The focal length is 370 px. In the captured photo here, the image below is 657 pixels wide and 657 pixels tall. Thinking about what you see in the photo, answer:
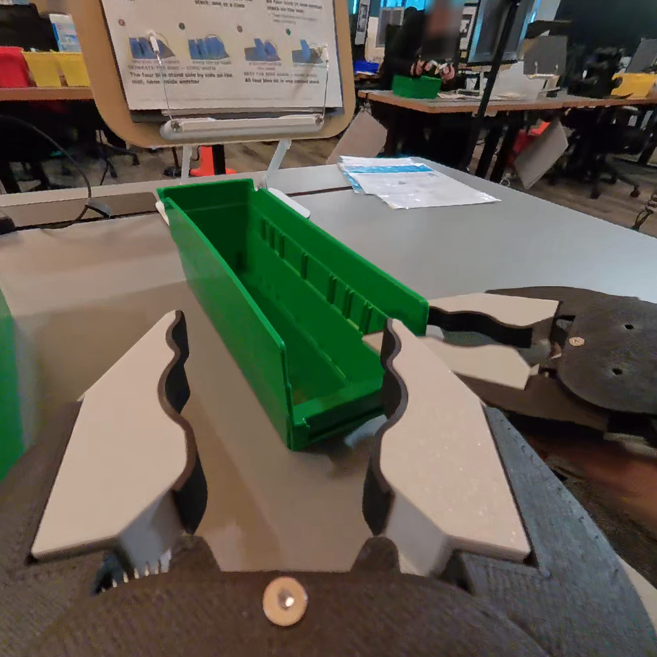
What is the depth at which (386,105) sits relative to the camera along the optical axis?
2.722 metres

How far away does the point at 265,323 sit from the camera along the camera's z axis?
0.199 m

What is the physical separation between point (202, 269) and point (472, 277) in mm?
340

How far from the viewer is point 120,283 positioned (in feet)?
1.318

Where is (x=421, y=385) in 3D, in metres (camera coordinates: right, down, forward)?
(0.024, 0.015, 0.099)

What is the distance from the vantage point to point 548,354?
0.737ft

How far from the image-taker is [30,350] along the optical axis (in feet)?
0.984

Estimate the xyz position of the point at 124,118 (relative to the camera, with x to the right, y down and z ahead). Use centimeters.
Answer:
(-23.3, -23.7, 40.8)

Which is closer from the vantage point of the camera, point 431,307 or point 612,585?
point 612,585

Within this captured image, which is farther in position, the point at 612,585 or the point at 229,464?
the point at 229,464

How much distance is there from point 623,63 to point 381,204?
6.148 m

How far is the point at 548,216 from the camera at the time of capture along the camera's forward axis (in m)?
0.704

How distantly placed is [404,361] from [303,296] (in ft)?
0.816

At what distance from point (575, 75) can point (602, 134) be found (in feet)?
1.941

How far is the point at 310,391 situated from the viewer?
0.300m

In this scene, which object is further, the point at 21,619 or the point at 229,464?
the point at 229,464

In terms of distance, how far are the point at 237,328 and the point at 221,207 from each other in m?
0.200

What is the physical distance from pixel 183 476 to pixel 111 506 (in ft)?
0.043

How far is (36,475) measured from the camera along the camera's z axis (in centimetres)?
6.4

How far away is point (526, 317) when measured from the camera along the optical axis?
216 millimetres

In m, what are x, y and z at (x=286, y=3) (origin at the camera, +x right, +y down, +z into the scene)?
(-0.055, -0.399, 0.476)
